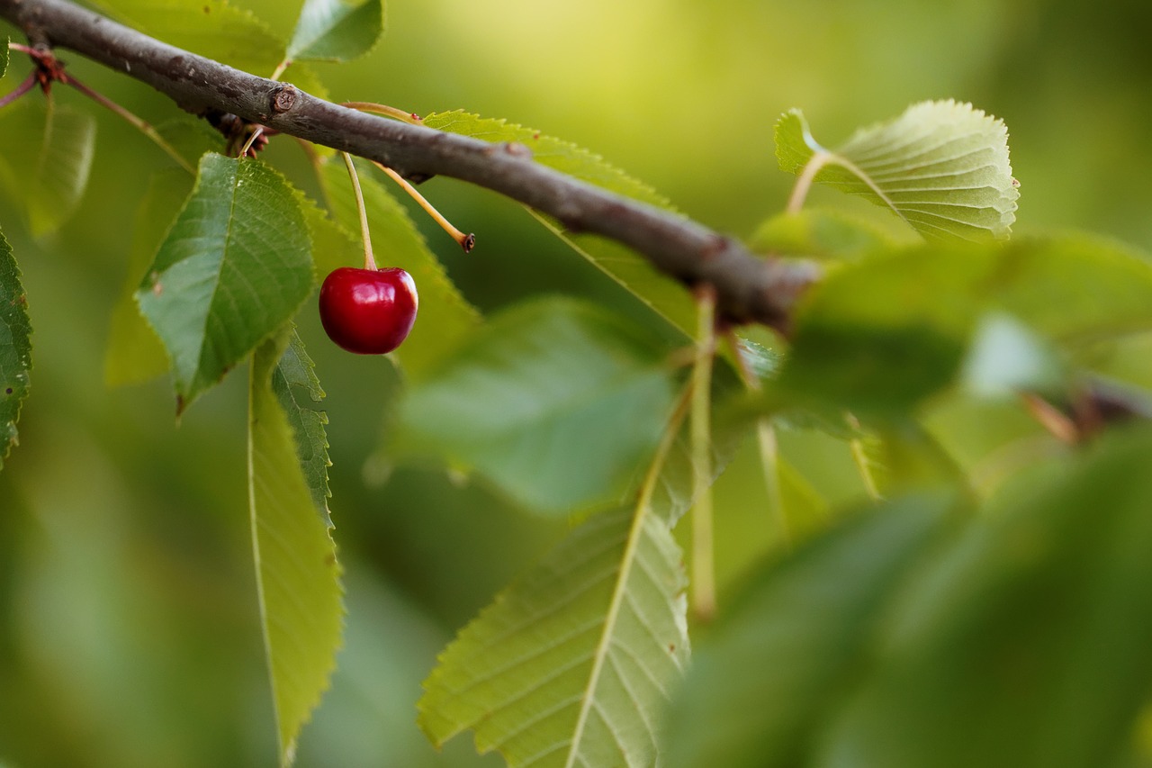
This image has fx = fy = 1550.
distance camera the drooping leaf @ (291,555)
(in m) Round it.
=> The drooping leaf @ (291,555) sits about 0.32 m away.
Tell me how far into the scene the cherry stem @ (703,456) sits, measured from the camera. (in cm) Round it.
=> Around 27 cm.
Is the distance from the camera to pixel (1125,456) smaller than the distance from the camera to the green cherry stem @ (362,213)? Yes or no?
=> Yes
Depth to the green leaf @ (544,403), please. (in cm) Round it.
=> 24 cm from the camera.
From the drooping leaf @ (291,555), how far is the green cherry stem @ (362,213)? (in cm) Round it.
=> Around 7 cm.
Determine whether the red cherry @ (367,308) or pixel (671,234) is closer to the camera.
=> Pixel (671,234) is the nearer one.
